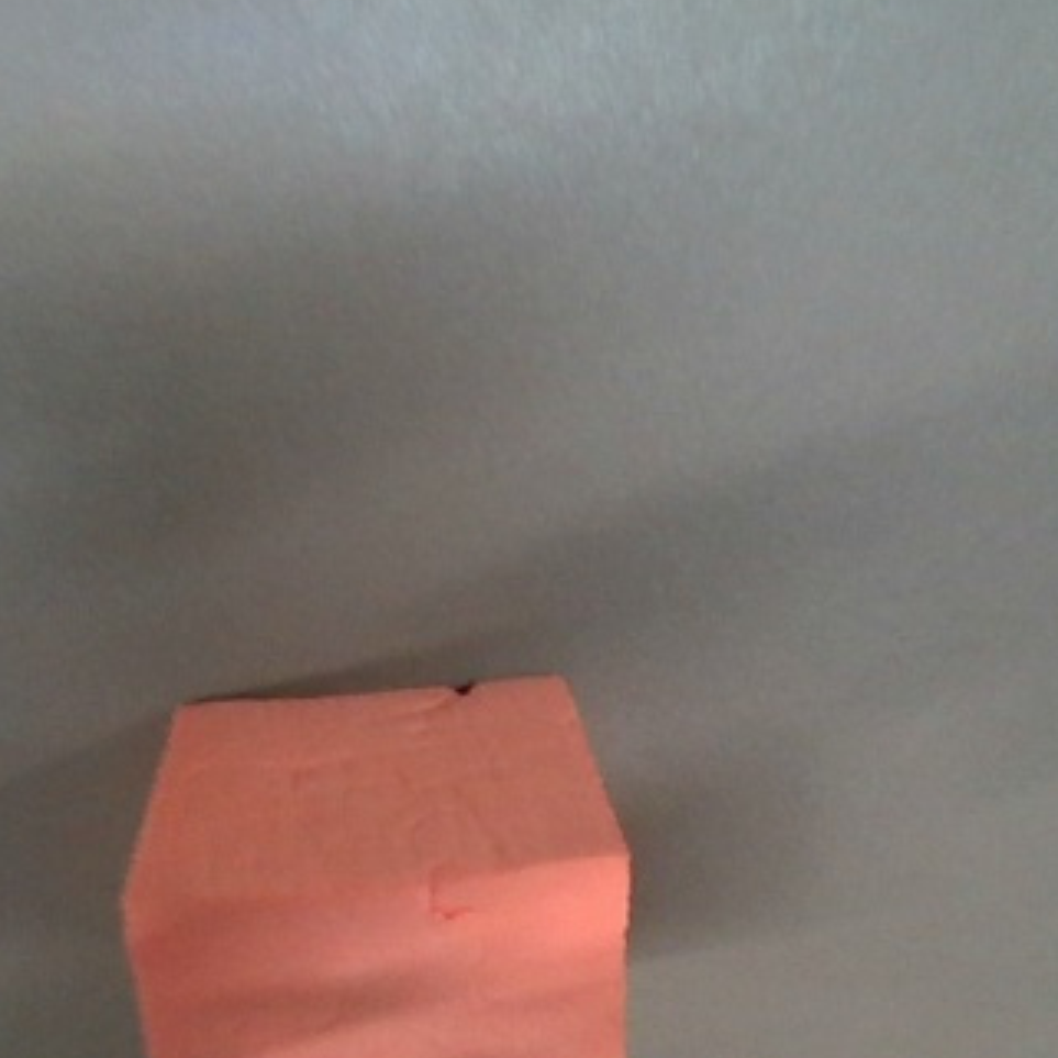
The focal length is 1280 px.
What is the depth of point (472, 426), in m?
0.198
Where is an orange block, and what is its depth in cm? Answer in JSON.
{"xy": [374, 904], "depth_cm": 15.8}
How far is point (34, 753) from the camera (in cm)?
21.3
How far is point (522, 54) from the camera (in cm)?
18.0
